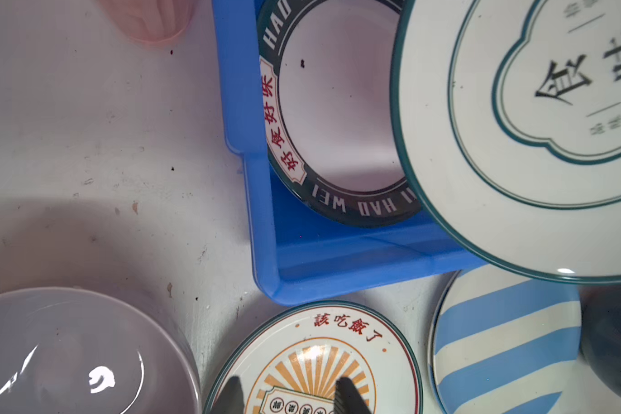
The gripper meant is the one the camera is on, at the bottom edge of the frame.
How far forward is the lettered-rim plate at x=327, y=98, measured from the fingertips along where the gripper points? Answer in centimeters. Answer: Approx. 20.0 centimeters.
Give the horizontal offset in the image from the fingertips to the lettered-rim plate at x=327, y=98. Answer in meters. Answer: Estimate: 0.034 meters right.
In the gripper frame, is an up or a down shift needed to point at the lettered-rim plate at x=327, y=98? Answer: Move up.
